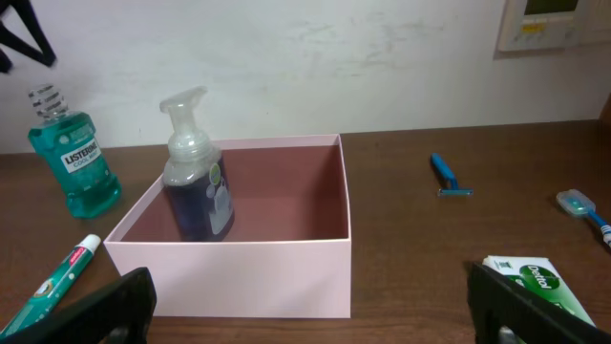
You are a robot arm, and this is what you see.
the spot at (372, 132) distance from lens (cm):
61.8
the spot at (388, 323) distance from lens (cm):
26.2
the spot at (15, 205) distance from lens (cm):
47.2
the spot at (65, 219) distance from lens (cm):
43.0
the spot at (537, 168) distance from lens (cm):
46.0
the spot at (399, 18) distance from lens (cm):
52.0
estimated depth of the spot at (562, 324) (cm):
6.1
